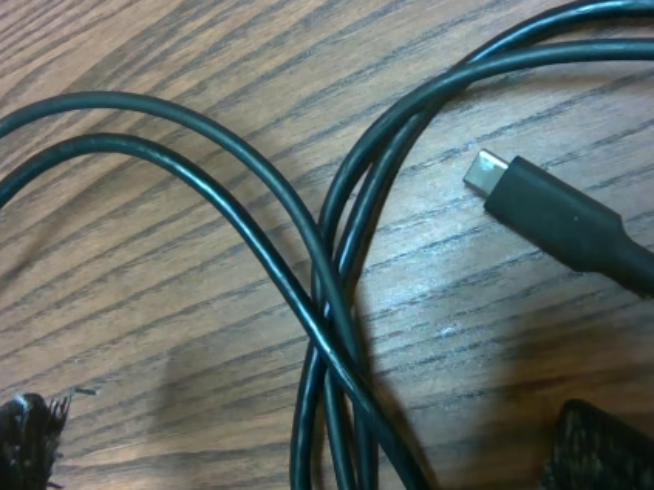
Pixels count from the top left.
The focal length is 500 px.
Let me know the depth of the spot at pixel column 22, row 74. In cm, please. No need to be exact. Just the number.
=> 15
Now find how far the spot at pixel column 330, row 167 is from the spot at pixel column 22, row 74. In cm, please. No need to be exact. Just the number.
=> 11
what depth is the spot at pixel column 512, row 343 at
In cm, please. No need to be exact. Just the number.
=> 10
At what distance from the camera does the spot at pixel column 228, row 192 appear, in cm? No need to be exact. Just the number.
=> 12
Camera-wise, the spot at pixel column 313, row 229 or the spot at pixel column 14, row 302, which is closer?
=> spot at pixel column 313, row 229
